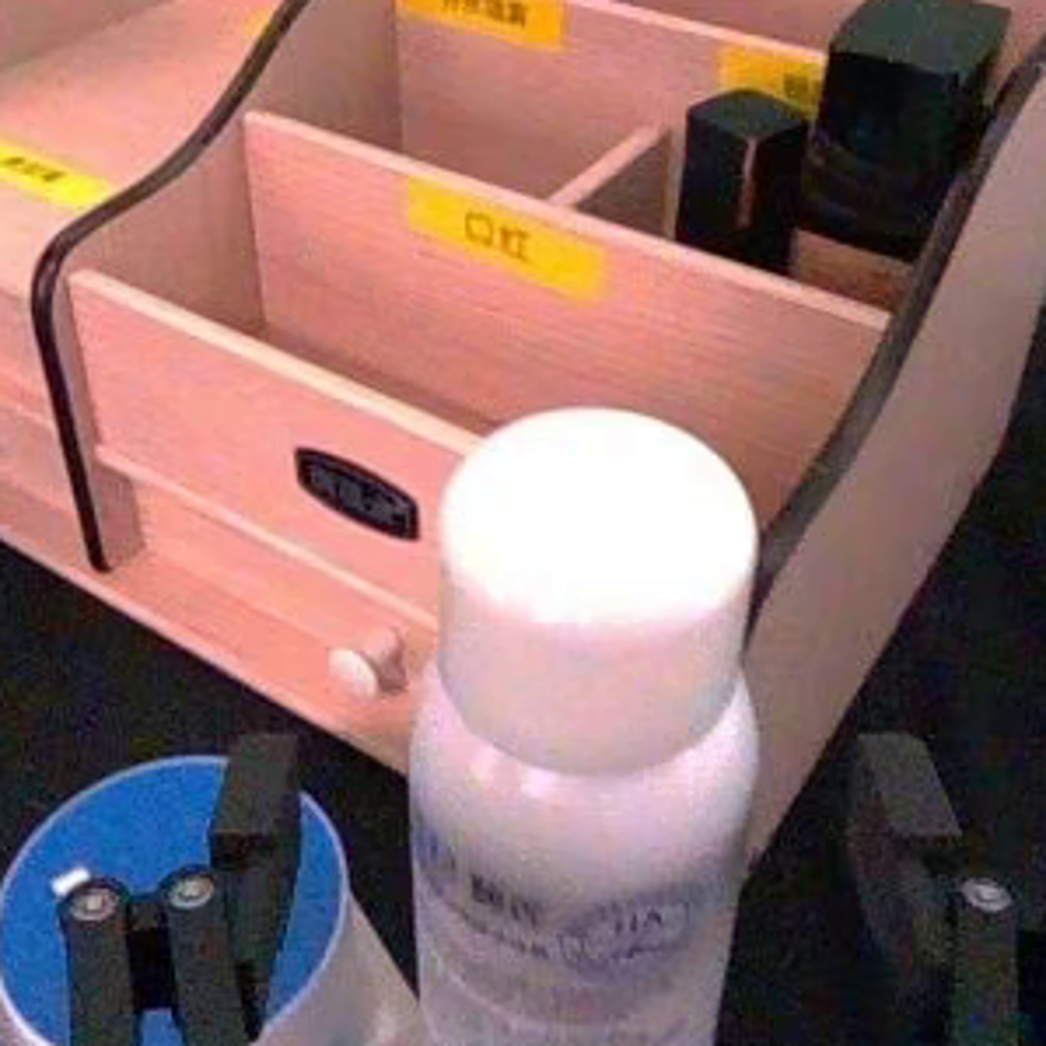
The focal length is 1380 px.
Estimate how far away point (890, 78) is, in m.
0.248
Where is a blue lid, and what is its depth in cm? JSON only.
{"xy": [127, 830], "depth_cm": 22.6}
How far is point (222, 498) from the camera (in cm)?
29.6
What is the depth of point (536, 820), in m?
0.154
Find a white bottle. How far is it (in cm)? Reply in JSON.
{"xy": [585, 711], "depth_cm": 14.5}
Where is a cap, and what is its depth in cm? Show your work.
Location: (596, 519)
Opposite edges: (592, 772), (601, 411)
Size in the image = √((601 - 592)² + (772 - 411)²) = 361 px
Physical size ≈ 4.0 cm
Depth = focal length · physical size / size in the image = 1380 · 4.0 / 361 = 15.3 cm
